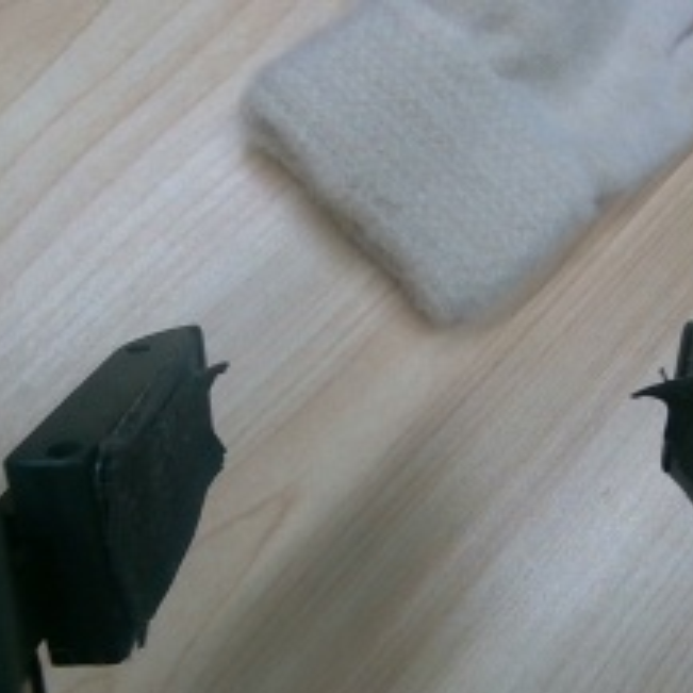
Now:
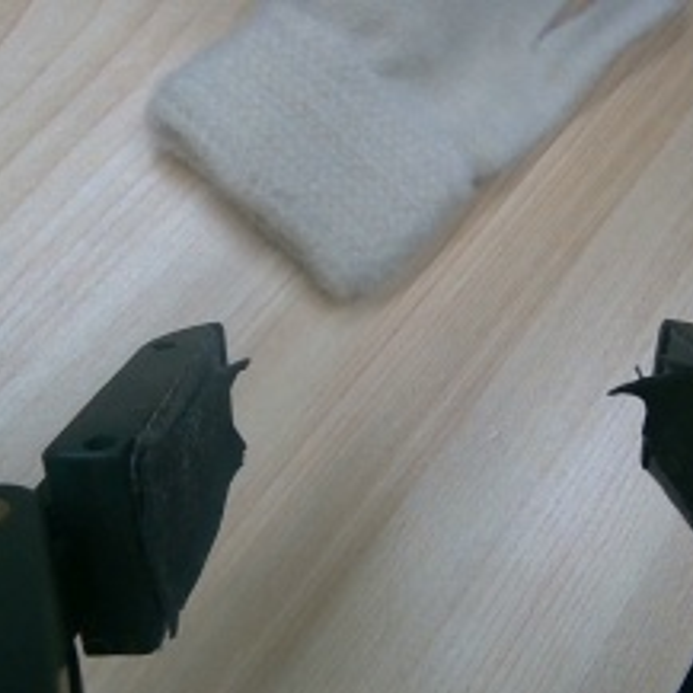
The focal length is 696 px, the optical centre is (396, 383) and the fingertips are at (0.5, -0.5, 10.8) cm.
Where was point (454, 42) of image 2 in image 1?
[584, 43]
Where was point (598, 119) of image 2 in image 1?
out of view
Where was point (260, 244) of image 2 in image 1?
[354, 256]
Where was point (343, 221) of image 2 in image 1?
[451, 237]
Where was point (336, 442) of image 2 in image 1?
[425, 484]
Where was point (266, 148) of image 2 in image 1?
[370, 150]
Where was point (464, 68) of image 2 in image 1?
[593, 73]
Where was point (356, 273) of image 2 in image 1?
[460, 295]
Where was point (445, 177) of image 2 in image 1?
[566, 193]
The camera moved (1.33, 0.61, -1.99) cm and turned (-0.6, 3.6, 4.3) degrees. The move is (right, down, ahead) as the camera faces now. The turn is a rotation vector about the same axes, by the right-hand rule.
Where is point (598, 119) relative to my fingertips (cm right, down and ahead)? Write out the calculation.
In image 1: out of view, so can't triangulate
Depth by eye ≈ 21.5 cm
Right of the camera = (x − centre x) × depth ÷ focal length = (598 − 396) × 21.5 ÷ 696 = 6.2 cm
Down from the camera = (y − centre y) × depth ÷ focal length = (119 − 383) × 21.5 ÷ 696 = -8.2 cm
Offset = (right, down, depth) − fingertips = (6.2, -8.2, 21.5) − (0.5, -0.5, 10.8) = (5.7, -7.7, 10.7) cm
Between the fingers? no
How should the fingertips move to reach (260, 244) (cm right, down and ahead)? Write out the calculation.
In image 1: (354, 256)
Lens distortion: small
Corrected for the turn = (354, 256) rotated by (0.6, -3.6, -4.3) degrees = (300, 253)
Shift in x = 300 − 260 = 40 px
Pixels from centre = 300 − 396 = -96 px
Depth = (focal length × move right − pixels from centre × move ahead) ÷ shift = (696 × 1.33 − (-96) × (-1.99)) ÷ 40 = (925.68 − 191.04) ÷ 40 = 734.64 ÷ 40 = 18.4 cm
Right of the camera = (x − centre x) × depth ÷ focal length = (260 − 396) × 18.4 ÷ 696 = -3.6 cm
Down from the camera = (y − centre y) × depth ÷ focal length = (244 − 383) × 18.4 ÷ 696 = -3.7 cm
Offset = (right, down, depth) − fingertips = (-3.6, -3.7, 18.4) − (0.5, -0.5, 10.8) = (-4.1, -3.2, 7.6) cm
Between the fingers? no
